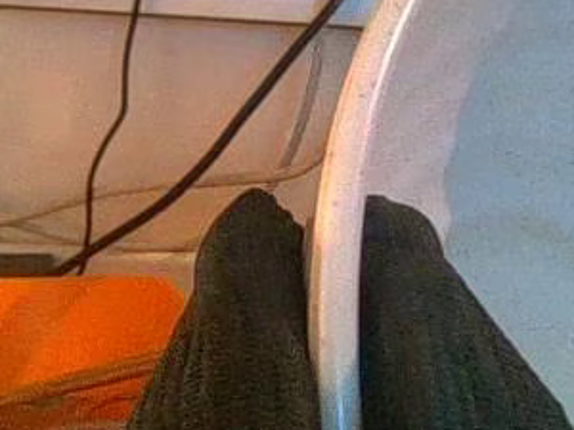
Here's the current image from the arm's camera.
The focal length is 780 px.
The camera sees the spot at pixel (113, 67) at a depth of 510 mm.
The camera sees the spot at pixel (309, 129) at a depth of 526 mm.
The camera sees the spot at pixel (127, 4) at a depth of 490 mm.
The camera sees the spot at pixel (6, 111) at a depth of 515 mm.
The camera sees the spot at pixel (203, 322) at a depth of 68 mm.
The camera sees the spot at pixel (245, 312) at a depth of 68 mm.
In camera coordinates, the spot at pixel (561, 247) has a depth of 153 mm.
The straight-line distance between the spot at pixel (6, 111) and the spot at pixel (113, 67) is 80 mm.
